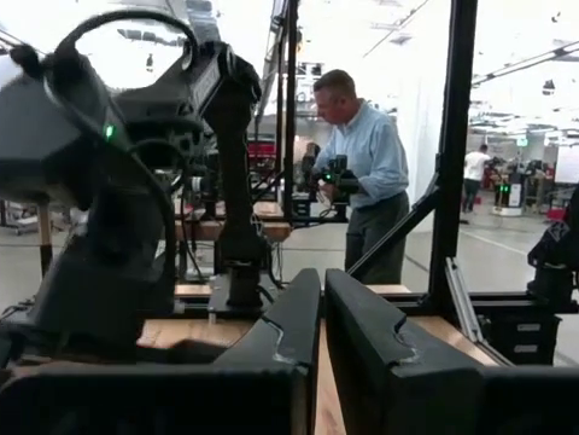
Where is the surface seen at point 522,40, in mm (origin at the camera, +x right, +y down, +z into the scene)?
(2612, -1977, 4317)

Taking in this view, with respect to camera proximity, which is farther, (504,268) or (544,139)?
(544,139)

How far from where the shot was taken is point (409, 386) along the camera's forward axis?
52 mm

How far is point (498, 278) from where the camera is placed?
125.27 inches

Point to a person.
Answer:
(369, 169)

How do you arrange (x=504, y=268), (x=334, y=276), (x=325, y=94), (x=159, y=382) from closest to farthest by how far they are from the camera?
(x=159, y=382) → (x=334, y=276) → (x=325, y=94) → (x=504, y=268)

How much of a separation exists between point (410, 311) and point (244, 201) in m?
0.365

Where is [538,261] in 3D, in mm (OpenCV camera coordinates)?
(499, 88, 771)

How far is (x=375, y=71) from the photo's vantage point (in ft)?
15.545

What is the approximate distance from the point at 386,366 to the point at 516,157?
18.439 feet

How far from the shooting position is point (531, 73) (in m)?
4.564

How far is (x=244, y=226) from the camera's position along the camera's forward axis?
68.7 cm

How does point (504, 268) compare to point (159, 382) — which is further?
point (504, 268)

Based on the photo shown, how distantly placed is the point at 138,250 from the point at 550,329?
0.783 m

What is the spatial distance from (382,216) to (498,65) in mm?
3914

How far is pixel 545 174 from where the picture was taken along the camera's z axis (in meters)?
4.779

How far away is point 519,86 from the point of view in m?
4.624

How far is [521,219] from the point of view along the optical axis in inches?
200.43
